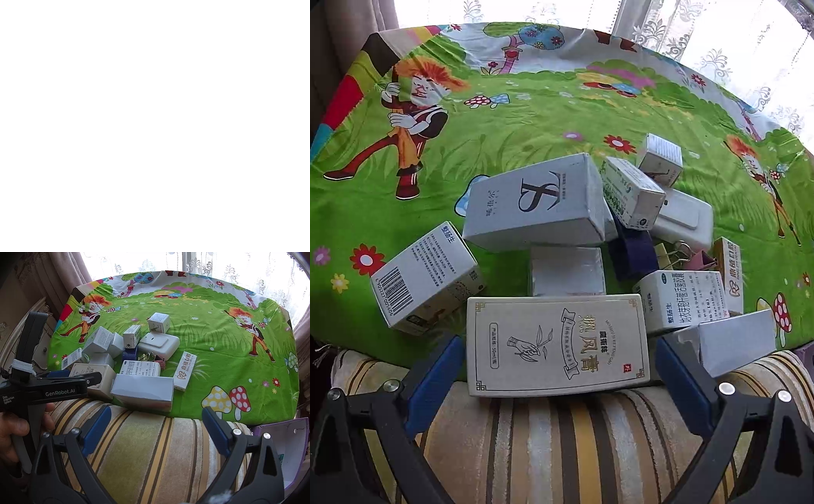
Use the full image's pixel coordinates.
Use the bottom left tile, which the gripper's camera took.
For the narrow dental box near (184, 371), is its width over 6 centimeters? Nope.
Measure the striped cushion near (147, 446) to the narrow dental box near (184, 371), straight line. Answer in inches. 5.8 inches.
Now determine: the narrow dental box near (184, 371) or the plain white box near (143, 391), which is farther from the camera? The narrow dental box.
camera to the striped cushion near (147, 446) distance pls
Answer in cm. 12.0 centimeters.
